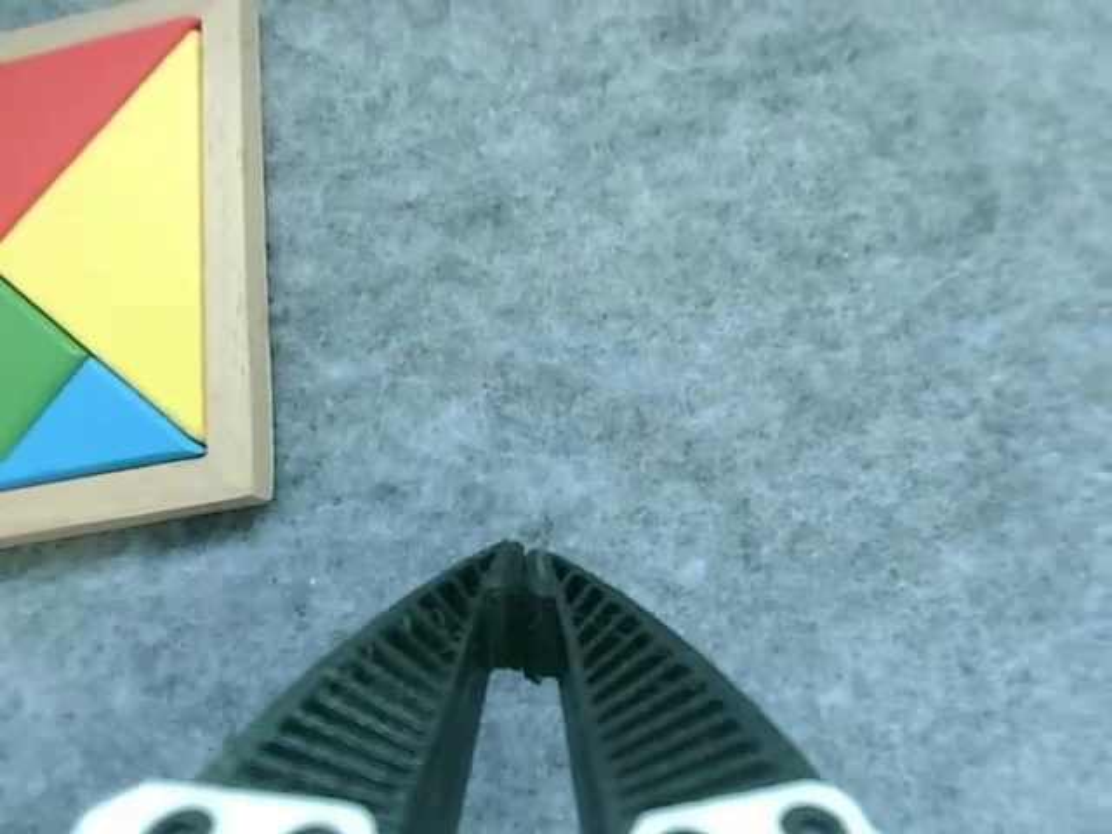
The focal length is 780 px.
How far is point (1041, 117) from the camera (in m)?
0.150
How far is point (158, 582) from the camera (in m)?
0.155
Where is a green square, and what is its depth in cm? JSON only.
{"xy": [40, 357], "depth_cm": 15.8}
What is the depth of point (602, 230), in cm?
15.8
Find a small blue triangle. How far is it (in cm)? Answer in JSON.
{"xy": [98, 426], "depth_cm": 15.4}
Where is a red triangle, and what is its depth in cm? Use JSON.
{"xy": [59, 94], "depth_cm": 17.4}
